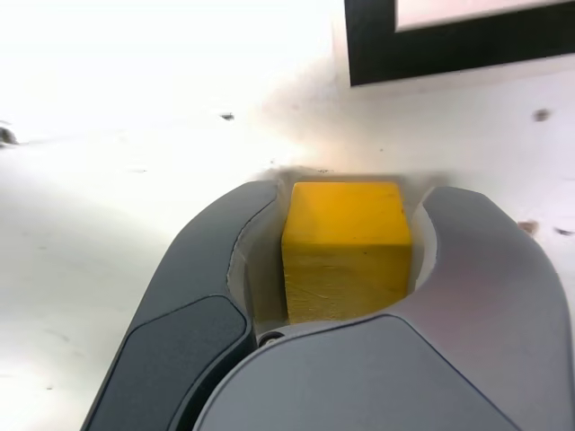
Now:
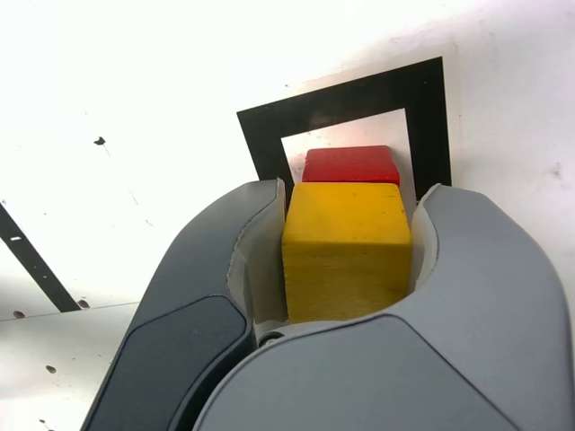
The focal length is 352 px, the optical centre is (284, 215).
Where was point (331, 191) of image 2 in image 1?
moved
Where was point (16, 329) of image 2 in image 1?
out of view
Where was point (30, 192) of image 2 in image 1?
out of view
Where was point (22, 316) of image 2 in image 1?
out of view
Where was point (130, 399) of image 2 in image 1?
on the gripper
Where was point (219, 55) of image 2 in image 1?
out of view
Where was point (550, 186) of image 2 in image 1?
out of view
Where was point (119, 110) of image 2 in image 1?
out of view
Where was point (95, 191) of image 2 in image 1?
out of view
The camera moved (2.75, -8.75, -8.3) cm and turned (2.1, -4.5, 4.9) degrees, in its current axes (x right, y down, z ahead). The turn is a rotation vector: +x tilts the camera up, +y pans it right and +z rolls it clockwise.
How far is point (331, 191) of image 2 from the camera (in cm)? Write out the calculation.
In image 1: it moved, so can't triangulate
Depth ≈ 13.1 cm
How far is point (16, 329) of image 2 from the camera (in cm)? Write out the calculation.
In image 1: out of view, so can't triangulate
Depth ≈ 28.9 cm
